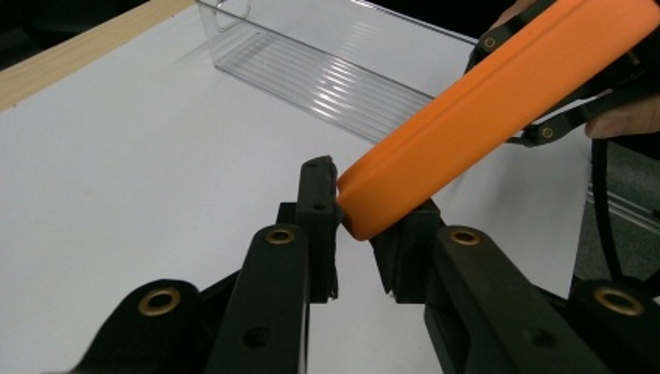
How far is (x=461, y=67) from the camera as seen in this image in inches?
15.83

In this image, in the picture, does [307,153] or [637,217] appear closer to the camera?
[307,153]

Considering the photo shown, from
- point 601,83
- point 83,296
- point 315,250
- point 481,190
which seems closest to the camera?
point 315,250

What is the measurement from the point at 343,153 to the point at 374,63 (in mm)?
146

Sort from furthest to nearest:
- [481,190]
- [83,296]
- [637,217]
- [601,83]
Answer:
[637,217]
[481,190]
[83,296]
[601,83]

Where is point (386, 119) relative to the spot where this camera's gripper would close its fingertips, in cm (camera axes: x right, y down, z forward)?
(4.8, -7.1, 23.1)

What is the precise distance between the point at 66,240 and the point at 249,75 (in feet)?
0.750

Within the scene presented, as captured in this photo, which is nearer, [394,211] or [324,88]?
[394,211]

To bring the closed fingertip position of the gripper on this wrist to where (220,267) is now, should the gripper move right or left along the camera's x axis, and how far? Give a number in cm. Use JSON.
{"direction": "left", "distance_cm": 8.9}

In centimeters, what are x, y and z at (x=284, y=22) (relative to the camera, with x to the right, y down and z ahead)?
(-6.0, -21.3, 43.6)

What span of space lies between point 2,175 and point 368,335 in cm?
31.9

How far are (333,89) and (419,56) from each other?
4.98 inches

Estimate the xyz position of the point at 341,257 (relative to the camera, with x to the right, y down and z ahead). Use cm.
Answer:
(0.9, 5.3, 25.4)

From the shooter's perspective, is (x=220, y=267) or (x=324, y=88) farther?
(x=324, y=88)

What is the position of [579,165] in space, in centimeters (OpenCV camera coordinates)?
(24.2, -2.1, 32.4)

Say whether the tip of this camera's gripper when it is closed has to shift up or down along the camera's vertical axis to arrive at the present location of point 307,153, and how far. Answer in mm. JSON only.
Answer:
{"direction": "up", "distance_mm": 33}

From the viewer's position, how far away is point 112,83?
1.148 feet

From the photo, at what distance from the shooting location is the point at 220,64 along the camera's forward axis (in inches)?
14.75

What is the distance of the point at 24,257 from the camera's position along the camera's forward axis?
0.238m

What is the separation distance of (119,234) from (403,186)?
0.245 metres

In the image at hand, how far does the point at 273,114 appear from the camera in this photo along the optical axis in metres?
0.338

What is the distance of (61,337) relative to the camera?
0.210 m

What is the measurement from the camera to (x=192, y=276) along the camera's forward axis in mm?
238

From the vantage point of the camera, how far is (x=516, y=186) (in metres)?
0.304

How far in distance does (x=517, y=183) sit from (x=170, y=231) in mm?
299

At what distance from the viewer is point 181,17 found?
16.87 inches

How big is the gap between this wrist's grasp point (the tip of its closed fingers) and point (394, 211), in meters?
0.024
